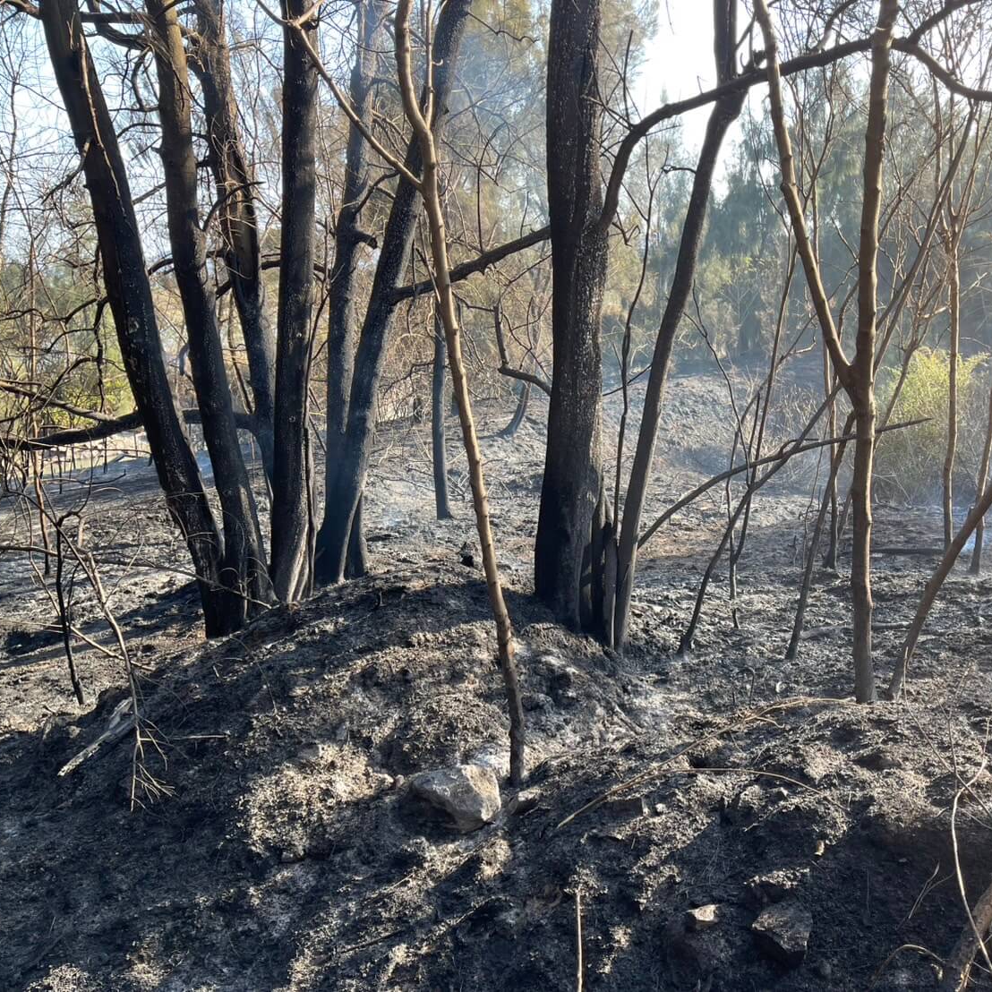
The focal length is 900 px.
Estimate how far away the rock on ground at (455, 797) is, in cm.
292.8
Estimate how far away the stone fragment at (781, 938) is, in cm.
202.0
